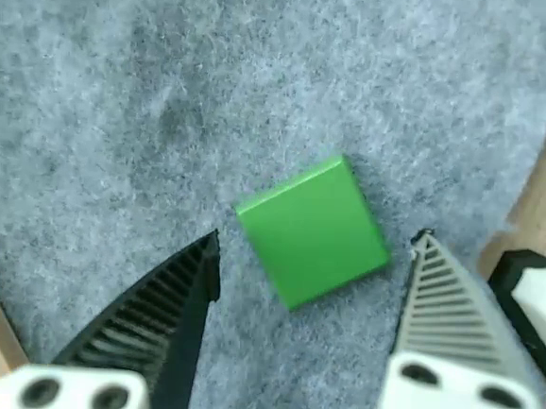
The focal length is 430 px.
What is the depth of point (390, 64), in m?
0.128
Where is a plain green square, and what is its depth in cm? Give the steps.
Location: (312, 230)
Edges: (260, 259), (367, 207)
Span in the image = √((367 − 260)² + (259 − 207)²) = 119 px
Physical span ≈ 3.5 cm
Distance from the camera = focal length × physical span / span in the image = 430 × 3.5 / 119 = 12.6 cm
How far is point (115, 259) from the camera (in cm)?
14.0
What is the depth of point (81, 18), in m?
0.132
